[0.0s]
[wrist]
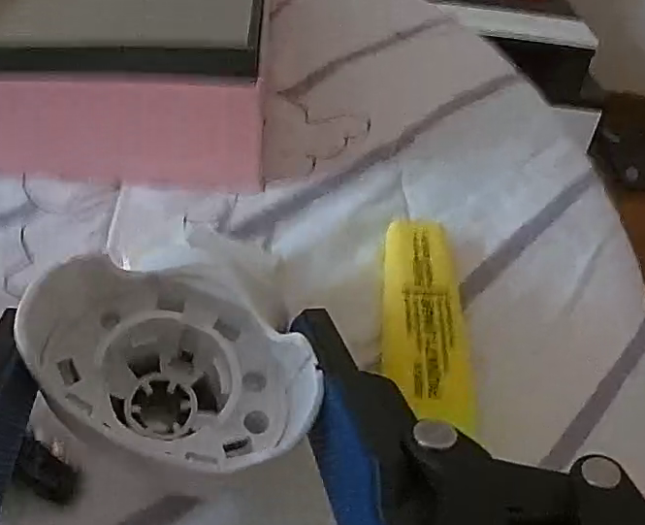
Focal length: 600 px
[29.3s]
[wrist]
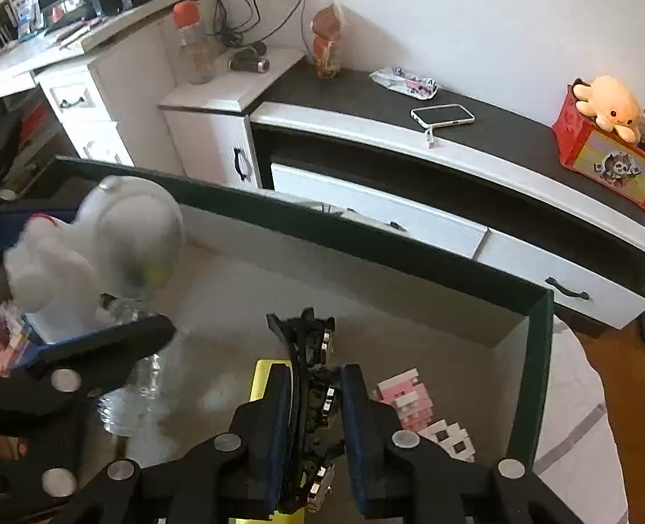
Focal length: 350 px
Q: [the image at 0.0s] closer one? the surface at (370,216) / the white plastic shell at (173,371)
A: The white plastic shell at (173,371) is the nearer one.
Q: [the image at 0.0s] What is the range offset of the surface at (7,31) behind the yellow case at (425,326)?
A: The surface at (7,31) sits 4.1 inches further back.
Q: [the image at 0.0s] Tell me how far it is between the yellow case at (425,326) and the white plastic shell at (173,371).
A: roughly 3.3 inches
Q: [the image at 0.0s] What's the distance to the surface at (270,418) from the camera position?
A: 4.3 inches.
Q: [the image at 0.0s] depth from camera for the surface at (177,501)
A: The camera is 5.5 inches from the surface at (177,501).
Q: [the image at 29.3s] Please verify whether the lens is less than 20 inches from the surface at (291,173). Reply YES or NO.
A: NO
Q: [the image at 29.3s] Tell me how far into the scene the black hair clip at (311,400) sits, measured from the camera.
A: Around 4.3 inches.
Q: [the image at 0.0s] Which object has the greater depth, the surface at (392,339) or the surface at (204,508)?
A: Looks like the surface at (392,339).
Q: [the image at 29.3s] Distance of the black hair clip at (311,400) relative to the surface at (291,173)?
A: About 33.2 inches, straight-line.
